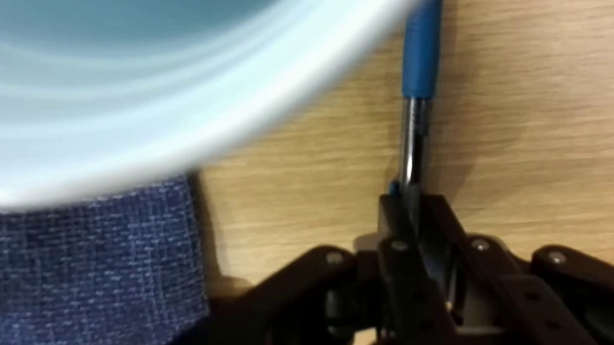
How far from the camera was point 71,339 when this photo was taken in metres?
0.179

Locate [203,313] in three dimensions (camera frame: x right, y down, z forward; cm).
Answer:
(-4.1, 5.6, 18.5)

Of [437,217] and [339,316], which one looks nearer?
[339,316]

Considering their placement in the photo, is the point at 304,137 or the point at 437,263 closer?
the point at 437,263

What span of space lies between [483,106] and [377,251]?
0.069 metres

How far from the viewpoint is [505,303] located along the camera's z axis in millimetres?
93

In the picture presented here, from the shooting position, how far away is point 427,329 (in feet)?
0.284

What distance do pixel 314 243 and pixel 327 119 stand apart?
2.01 inches

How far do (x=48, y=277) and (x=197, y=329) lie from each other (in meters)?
0.109

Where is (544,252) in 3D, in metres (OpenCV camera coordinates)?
(0.063, 0.021, 0.120)

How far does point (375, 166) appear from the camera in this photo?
0.169 meters

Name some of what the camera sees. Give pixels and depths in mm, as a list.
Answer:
- pen [421,55]: 141 mm

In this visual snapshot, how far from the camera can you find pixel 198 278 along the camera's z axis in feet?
0.591

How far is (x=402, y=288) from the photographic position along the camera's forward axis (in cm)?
9.9

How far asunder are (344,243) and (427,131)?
0.057 metres

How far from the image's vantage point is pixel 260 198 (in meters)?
0.176

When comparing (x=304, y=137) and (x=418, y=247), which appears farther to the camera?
(x=304, y=137)

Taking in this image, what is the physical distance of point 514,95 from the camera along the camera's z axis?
15.6cm
